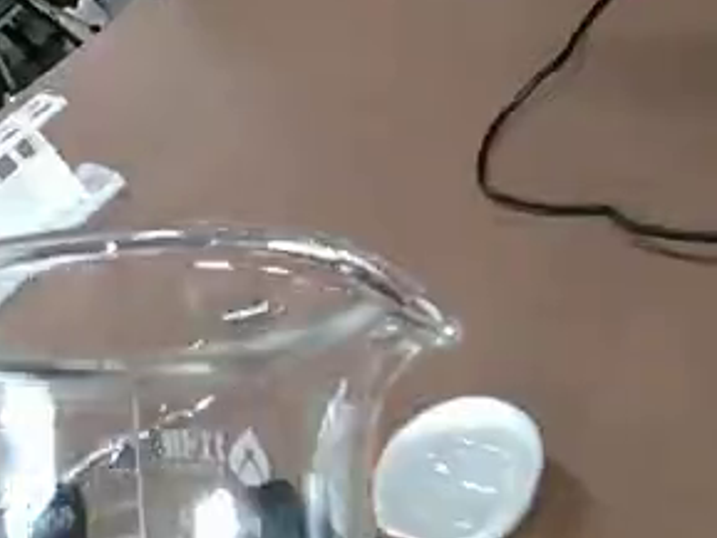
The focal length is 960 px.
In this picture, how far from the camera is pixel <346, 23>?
~84.7 centimeters

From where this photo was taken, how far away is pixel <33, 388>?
~10.1 centimeters

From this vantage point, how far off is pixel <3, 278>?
~14.4 centimeters

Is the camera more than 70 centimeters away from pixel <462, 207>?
nope

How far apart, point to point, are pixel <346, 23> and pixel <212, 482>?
~77.9 centimeters

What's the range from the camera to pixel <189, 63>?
~97.9 centimeters

